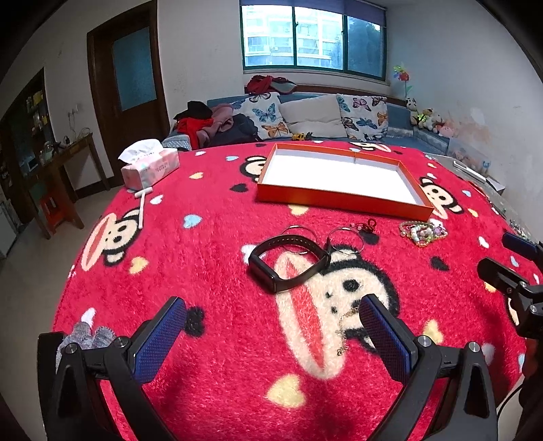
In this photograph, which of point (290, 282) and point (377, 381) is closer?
point (377, 381)

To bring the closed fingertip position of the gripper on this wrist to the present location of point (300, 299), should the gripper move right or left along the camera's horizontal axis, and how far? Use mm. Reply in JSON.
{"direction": "right", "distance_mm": 28}

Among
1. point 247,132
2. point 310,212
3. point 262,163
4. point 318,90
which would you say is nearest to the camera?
point 310,212

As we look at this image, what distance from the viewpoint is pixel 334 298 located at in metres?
0.201

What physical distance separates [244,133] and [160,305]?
144.4cm

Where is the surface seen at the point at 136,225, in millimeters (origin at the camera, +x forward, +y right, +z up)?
(301, -230, 18)

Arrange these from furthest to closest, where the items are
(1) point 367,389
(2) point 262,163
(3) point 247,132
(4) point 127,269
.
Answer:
(3) point 247,132, (2) point 262,163, (4) point 127,269, (1) point 367,389

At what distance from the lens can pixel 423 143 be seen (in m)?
1.687

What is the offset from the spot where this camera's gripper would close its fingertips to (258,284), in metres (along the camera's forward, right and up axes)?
(0.087, -0.015, -0.017)

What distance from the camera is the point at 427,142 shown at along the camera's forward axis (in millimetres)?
1624

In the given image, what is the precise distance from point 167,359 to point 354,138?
6.730 ft

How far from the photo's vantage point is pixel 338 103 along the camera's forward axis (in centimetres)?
163.0

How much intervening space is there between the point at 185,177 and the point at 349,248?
36.1 cm

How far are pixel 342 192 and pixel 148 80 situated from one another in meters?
2.582

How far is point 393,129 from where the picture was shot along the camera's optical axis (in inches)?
72.06

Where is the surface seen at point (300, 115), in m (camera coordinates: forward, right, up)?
(1.644, 0.252, 1.085)

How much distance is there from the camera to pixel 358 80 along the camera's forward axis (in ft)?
6.774

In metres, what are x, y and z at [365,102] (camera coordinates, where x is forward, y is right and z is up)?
(1.615, 0.927, 1.328)

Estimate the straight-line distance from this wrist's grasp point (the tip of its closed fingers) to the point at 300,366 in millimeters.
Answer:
84

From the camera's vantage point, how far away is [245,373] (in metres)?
0.149

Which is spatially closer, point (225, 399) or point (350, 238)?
point (225, 399)

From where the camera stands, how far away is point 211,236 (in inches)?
10.84

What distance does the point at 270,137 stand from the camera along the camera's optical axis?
5.135 feet

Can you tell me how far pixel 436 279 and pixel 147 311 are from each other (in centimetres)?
35.2

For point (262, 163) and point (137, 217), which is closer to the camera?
point (137, 217)

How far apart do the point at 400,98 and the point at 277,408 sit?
320.5 centimetres

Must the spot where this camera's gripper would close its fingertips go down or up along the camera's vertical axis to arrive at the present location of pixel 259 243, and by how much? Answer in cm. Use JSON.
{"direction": "up", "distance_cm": 2.5}
